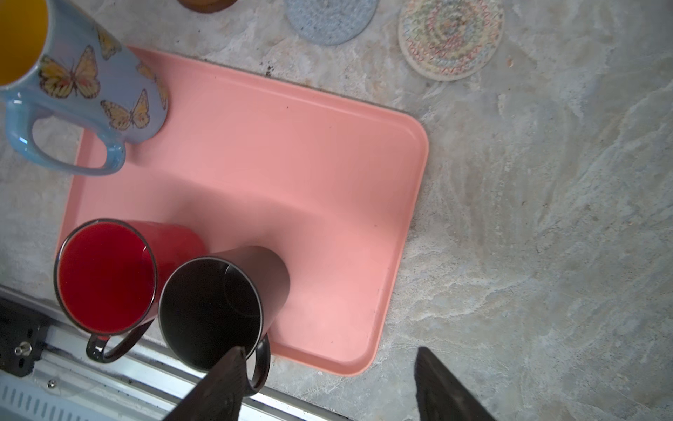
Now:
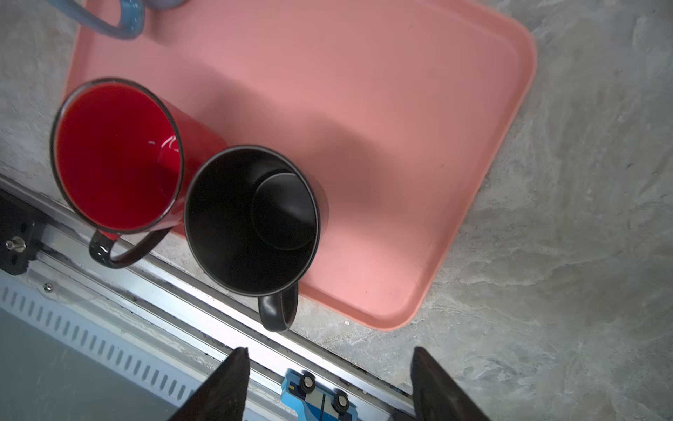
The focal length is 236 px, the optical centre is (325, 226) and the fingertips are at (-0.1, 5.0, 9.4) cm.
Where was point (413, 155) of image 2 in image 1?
[350, 220]
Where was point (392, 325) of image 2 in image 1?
[358, 368]
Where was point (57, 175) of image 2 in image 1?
[59, 299]
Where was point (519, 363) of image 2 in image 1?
[478, 386]
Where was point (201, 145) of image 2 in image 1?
[171, 251]
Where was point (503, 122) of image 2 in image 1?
[414, 185]
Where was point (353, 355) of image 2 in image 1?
[330, 403]
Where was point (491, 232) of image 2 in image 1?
[427, 273]
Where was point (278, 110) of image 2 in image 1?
[237, 202]
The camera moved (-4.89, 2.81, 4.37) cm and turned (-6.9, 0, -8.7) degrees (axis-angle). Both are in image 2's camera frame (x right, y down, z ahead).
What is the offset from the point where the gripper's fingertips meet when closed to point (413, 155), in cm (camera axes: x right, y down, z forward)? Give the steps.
Same point in image 1: (350, 220)
Lens distortion: small
Corrected for the turn = (350, 220) rotated by (6.9, 0, 8.7) degrees = (353, 195)
Parallax in x = 353 - 413 = -60 px
Pixels from centre = 353 - 325 = 28 px
Depth = (focal length * move right - pixels from centre * move ahead) / parallax = (236 * (-4.89) - 28 * 4.37) / (-60) = (-1154.04 - 122.36) / (-60) = -1276.4 / (-60) = 21.3 cm
Right of the camera ~ 8.0 cm
Down from the camera ~ -5.9 cm
From the fingertips = (right, down, depth) - fingertips = (8.0, -5.9, 21.3) - (-0.1, 5.0, 9.4) = (8.1, -10.9, 11.9) cm
Between the fingers? no
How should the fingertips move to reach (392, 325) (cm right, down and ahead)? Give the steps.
Same point in image 1: (358, 368)
Lens distortion: small
Corrected for the turn = (358, 368) rotated by (6.9, 0, 8.7) degrees = (338, 335)
Parallax in x = 338 - 392 = -54 px
Pixels from centre = 338 - 325 = 13 px
Depth = (focal length * move right - pixels from centre * move ahead) / parallax = (236 * (-4.89) - 13 * 4.37) / (-54) = (-1154.04 - 56.81) / (-54) = -1210.85 / (-54) = 22.4 cm
Right of the camera ~ 6.4 cm
Down from the camera ~ 8.7 cm
From the fingertips = (right, down, depth) - fingertips = (6.4, 8.7, 22.4) - (-0.1, 5.0, 9.4) = (6.5, 3.7, 13.0) cm
Between the fingers? no
